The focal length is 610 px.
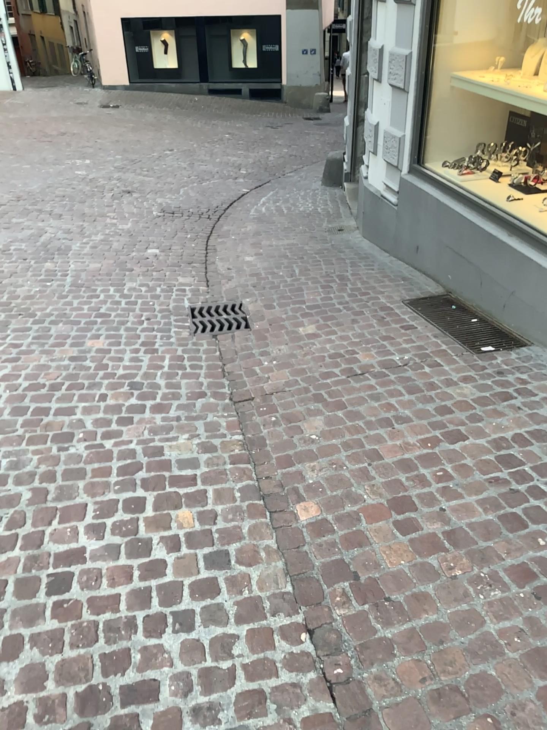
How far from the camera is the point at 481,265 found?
374cm

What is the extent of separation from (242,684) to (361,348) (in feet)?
7.07

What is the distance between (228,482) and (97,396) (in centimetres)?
96

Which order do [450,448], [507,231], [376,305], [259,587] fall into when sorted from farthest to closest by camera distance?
[376,305], [507,231], [450,448], [259,587]

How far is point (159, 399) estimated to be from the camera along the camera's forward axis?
304cm

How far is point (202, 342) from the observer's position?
12.1ft

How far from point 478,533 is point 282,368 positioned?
1.51 metres

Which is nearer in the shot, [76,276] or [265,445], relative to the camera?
[265,445]

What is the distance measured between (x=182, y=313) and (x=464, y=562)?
259 cm

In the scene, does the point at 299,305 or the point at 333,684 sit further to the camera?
the point at 299,305

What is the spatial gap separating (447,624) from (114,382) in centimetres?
204

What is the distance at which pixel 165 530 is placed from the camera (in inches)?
85.9

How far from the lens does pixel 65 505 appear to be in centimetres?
229

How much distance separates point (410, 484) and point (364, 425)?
0.46 metres

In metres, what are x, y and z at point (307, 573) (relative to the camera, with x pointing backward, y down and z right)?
(-2.01, 0.71, 0.12)

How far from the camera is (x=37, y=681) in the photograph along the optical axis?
65.0 inches

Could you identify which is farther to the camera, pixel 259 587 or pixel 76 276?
pixel 76 276

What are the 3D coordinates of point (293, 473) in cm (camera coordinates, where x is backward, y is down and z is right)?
(-250, 47, 9)

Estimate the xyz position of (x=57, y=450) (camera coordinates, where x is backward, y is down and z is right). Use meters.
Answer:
(-2.62, 0.40, -0.92)

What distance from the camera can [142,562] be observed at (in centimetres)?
204

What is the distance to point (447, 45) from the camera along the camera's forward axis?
4.19m

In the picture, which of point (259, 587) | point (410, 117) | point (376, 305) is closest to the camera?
point (259, 587)

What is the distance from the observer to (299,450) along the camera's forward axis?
8.65 feet
